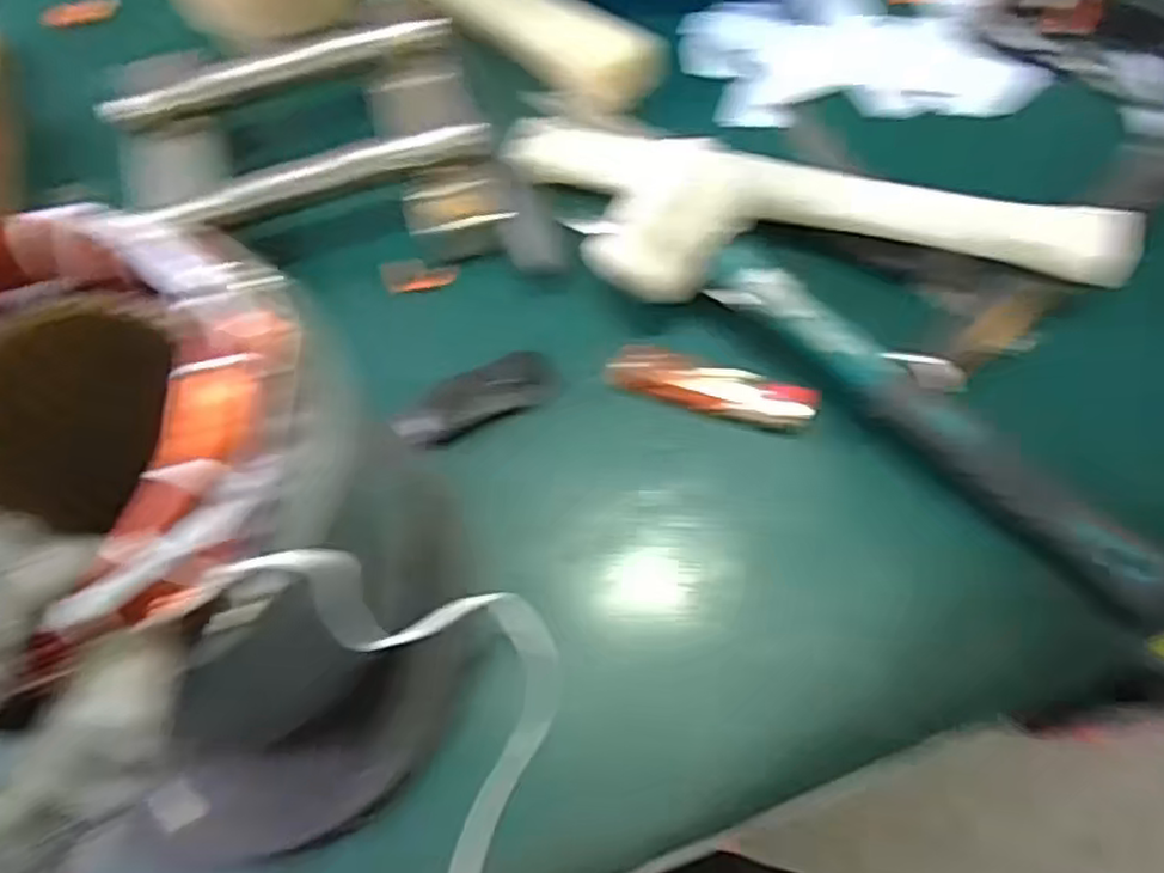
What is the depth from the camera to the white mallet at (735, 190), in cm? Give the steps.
Opposite edges: (507, 159), (1145, 244)
Real size across the view ≈ 32.2 cm
Size in pixels = √((1145 − 507)² + (244 − 159)²) = 644 px
Focal length ≈ 830 px
Distance from the camera = focal length × real size / size in pixels = 830 × 32.2 / 644 = 41.5 cm
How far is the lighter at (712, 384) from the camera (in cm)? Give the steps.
Opposite edges: (609, 362), (816, 416)
Real size across the view ≈ 10.3 cm
Size in pixels = √((816 − 609)² + (416 − 362)²) = 214 px
Distance from the camera = focal length × real size / size in pixels = 830 × 10.3 / 214 = 39.9 cm
